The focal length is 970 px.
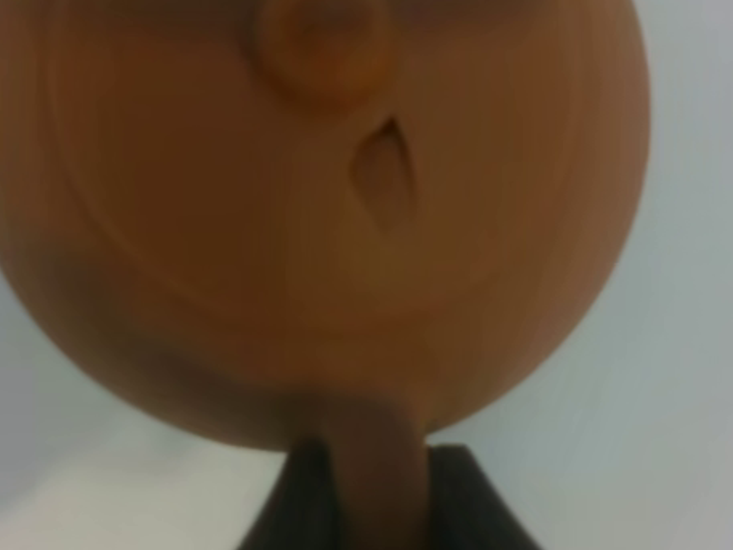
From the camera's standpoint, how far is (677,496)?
340 millimetres

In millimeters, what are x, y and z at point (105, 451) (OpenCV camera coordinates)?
(-61, 41, 230)

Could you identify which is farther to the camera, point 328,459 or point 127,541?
point 127,541

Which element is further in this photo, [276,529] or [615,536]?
[615,536]

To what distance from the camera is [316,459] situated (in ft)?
0.364

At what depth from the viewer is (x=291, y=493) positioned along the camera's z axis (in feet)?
0.336

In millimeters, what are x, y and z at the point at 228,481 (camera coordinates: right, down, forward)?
(-38, 58, 274)

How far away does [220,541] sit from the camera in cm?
27.9

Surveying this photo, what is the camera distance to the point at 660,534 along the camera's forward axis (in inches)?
13.66

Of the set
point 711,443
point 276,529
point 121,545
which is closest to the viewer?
point 276,529

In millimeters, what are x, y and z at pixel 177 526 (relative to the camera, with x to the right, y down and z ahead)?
(-50, 66, 260)

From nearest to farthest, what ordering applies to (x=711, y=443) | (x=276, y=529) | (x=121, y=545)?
(x=276, y=529)
(x=121, y=545)
(x=711, y=443)

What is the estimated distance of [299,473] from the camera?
10.6cm

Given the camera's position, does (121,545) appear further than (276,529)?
Yes

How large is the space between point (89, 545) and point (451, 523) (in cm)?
16.1

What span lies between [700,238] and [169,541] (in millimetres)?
178

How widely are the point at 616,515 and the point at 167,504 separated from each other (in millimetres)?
161

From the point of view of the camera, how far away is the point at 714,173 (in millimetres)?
293

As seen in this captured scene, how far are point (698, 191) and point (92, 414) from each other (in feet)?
0.605

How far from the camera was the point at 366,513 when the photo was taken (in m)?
0.106

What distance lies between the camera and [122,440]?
234mm

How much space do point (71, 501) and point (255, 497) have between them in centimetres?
7.3

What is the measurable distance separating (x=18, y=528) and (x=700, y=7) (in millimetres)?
221
